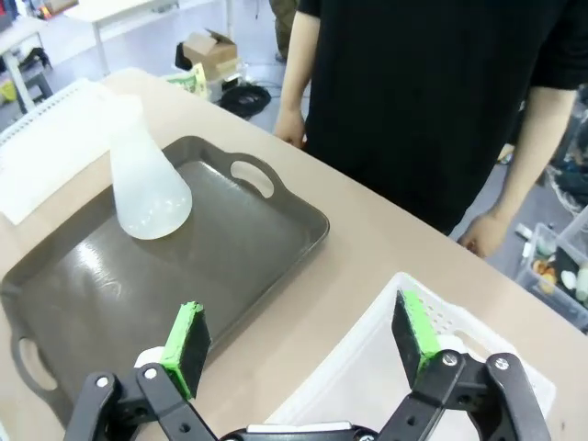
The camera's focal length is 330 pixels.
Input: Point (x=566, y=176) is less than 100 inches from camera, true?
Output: yes
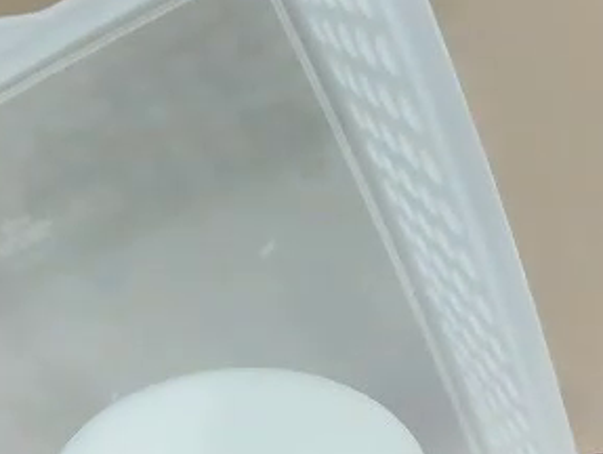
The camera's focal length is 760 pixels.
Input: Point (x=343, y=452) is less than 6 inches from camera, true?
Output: yes
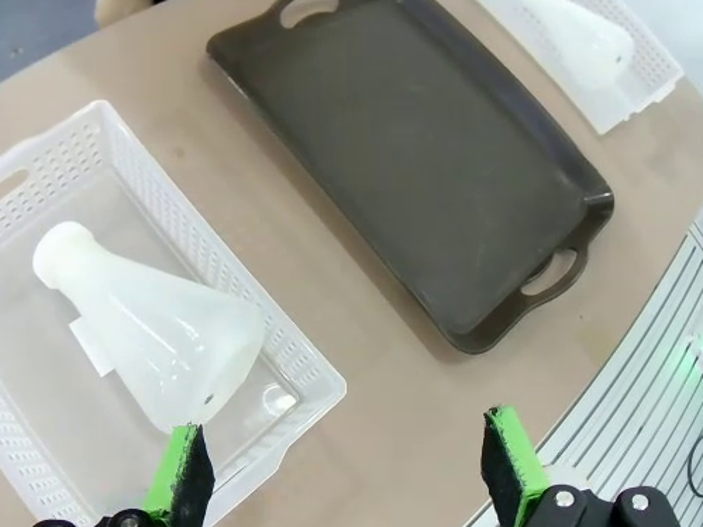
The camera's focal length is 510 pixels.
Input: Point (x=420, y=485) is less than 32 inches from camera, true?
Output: yes
